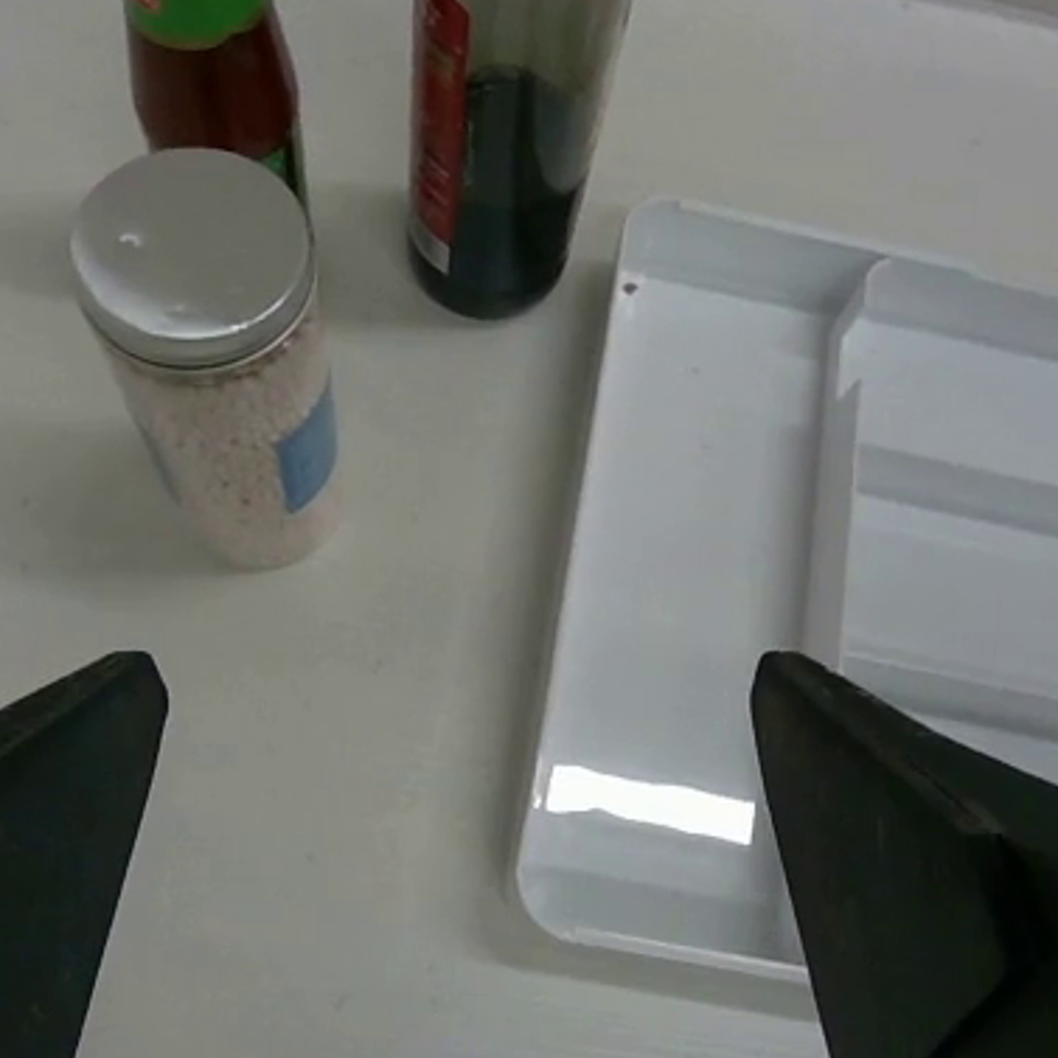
(1) Is the granule jar more than 7.8 centimetres wide, edge to edge? Reply YES or NO.
Solution: NO.
(2) Okay, the red sauce bottle at x=211, y=65 versus the granule jar: which one's closer to the camera?
Solution: The granule jar.
(3) distance the red sauce bottle at x=211, y=65 and the red label at x=442, y=23
I need it in cm.
Solution: 6.8 centimetres.
